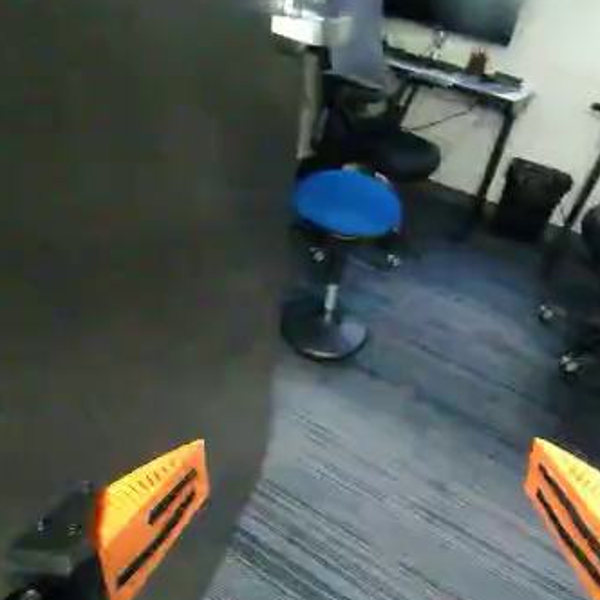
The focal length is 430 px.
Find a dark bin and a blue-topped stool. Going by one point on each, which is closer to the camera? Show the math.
Dark bin: pixel (535, 187), depth ≈ 246.0 cm
Blue-topped stool: pixel (347, 205), depth ≈ 123.2 cm
Depths: 123.2 < 246.0
Closer to the camera: blue-topped stool
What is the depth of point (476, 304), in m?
2.008
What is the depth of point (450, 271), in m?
2.199
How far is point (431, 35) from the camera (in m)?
2.473
